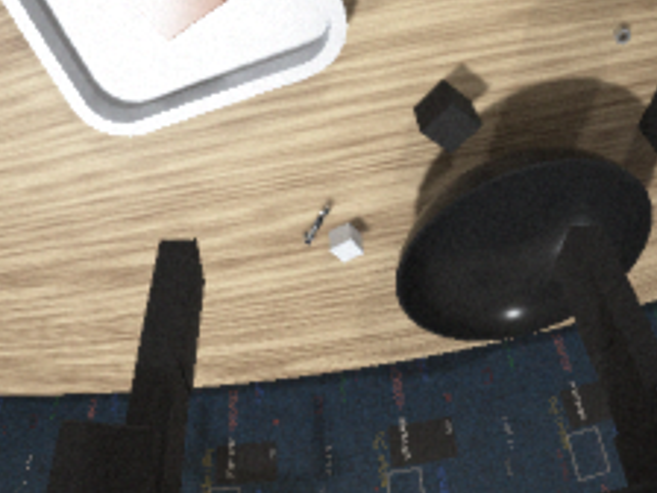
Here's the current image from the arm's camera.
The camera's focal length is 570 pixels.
(1) depth of the surface at (288, 456)
Roughly is fine.
Solution: Around 61 cm
(2) Quick one: depth of the surface at (206, 400)? Roughly is fine.
Solution: Around 67 cm
(3) Checking: how far is the surface at (39, 27) from my camera right now? Roughly is fine.
Solution: Around 25 cm
(4) Which lies at a shorter distance from the camera: the surface at (588, 491) or the surface at (526, 218)?
Solution: The surface at (526, 218)
(5) What's the range from the camera to the surface at (432, 312)? Roughly is fine.
Solution: Around 41 cm
(6) Need depth of the surface at (359, 209) from the camera. Roughly is fine.
Solution: Around 38 cm
(7) Distance between the surface at (206, 400) and the surface at (288, 456) please
Roughly is fine.
Solution: Around 13 cm
